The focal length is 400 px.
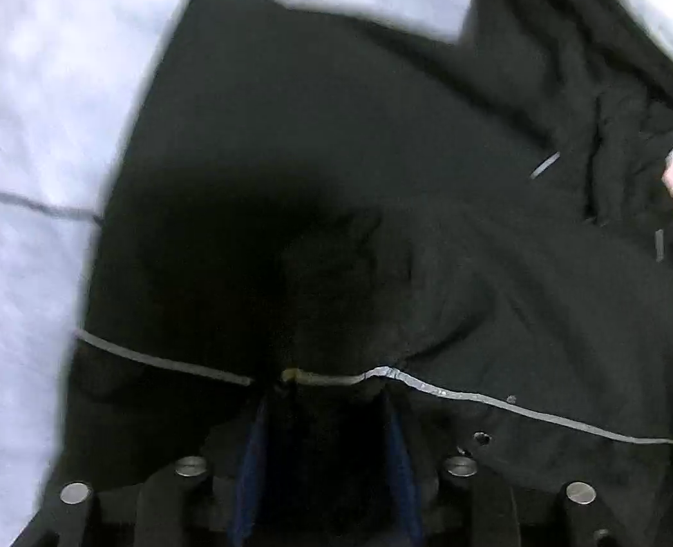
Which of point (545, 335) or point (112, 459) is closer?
point (112, 459)

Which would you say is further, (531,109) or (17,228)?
(531,109)

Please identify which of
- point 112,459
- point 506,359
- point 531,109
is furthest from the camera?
point 531,109

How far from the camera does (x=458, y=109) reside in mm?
180

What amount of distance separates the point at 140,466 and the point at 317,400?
2.32 inches

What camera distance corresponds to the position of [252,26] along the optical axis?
139 millimetres

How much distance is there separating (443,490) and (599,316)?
0.151 m

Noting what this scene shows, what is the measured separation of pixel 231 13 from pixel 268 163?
0.240 ft

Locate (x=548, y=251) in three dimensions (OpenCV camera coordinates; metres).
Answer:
(0.103, -0.011, 0.173)

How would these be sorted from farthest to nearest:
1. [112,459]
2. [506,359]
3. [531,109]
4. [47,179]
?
[531,109], [506,359], [47,179], [112,459]

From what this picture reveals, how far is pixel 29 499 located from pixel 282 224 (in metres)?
0.140

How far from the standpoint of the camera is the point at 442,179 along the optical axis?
0.172 metres

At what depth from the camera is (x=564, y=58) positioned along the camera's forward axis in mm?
209

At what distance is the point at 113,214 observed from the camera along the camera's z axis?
0.113 metres

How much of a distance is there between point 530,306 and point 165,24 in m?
0.213

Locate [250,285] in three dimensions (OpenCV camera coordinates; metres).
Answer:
(-0.028, 0.004, 0.126)

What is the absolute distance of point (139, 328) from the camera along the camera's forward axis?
0.110m

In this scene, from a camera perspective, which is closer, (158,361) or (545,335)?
(158,361)

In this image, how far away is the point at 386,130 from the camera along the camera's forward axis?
0.162 metres

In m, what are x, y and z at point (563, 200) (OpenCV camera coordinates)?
(0.123, -0.041, 0.188)

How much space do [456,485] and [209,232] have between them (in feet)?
0.335

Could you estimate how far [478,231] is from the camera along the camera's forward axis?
0.169 metres

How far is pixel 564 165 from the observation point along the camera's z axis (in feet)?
0.632
